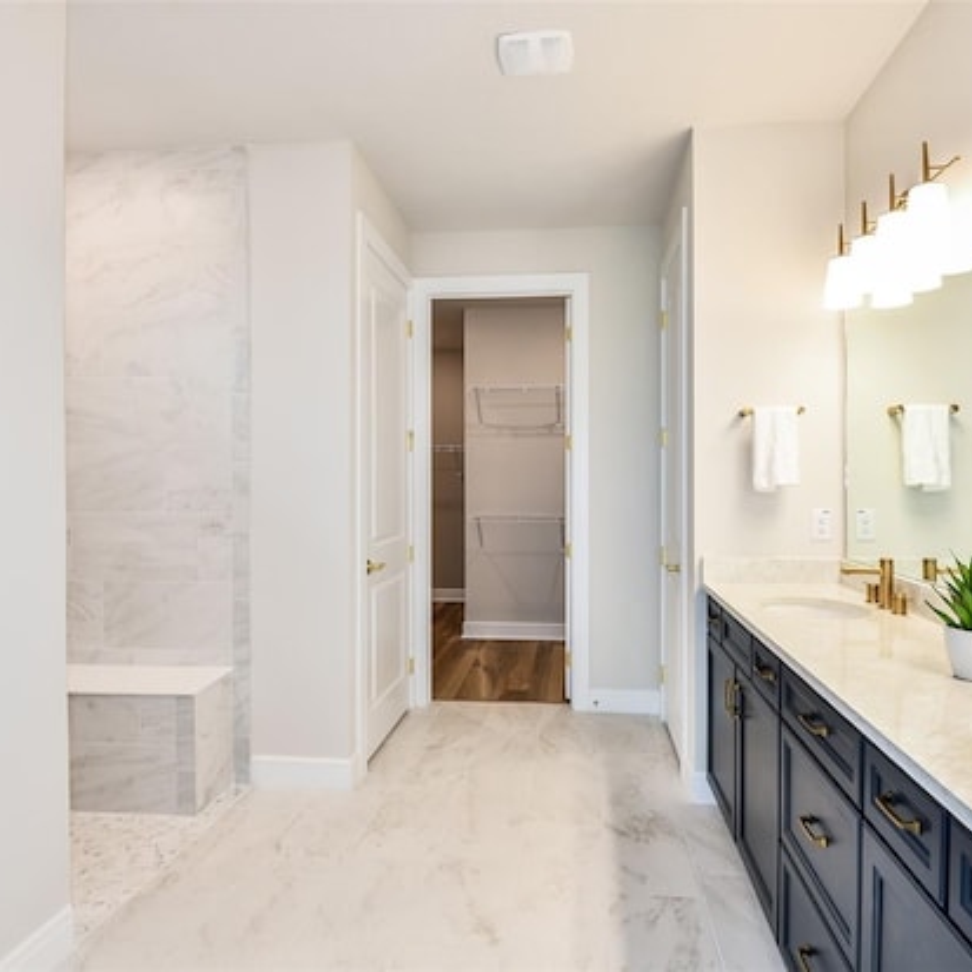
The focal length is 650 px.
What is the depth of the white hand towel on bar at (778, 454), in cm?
241.4
